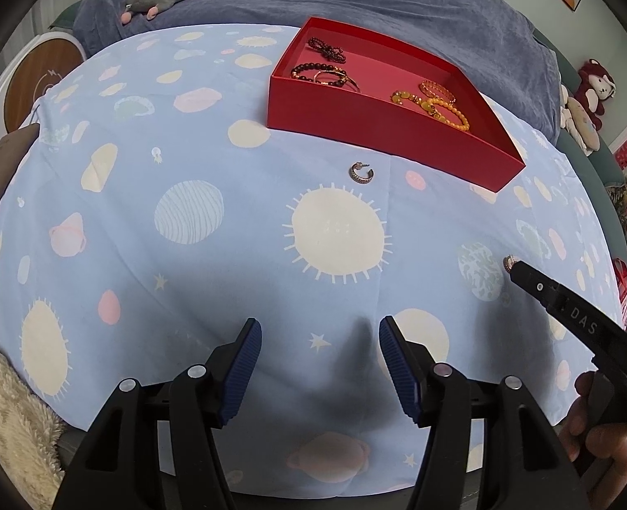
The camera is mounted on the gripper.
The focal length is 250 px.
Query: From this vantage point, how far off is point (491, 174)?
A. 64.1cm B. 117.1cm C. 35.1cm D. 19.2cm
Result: D.
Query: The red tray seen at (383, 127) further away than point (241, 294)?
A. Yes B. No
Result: A.
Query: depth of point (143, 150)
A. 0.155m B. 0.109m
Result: A.
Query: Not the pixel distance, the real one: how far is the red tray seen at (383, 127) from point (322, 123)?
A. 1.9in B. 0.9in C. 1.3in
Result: A.
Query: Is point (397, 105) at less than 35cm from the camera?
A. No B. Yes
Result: B.
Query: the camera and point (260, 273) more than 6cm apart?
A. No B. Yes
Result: B.
